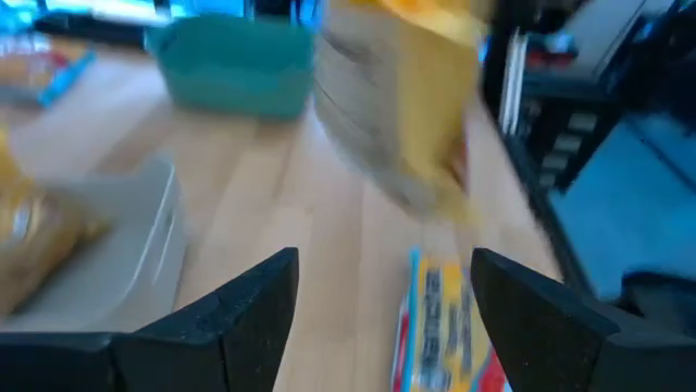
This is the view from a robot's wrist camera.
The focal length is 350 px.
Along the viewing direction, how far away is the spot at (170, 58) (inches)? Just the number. 18.4
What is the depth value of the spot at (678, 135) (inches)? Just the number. 88.5
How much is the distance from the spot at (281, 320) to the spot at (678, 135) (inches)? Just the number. 120.6
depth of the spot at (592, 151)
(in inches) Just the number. 24.8
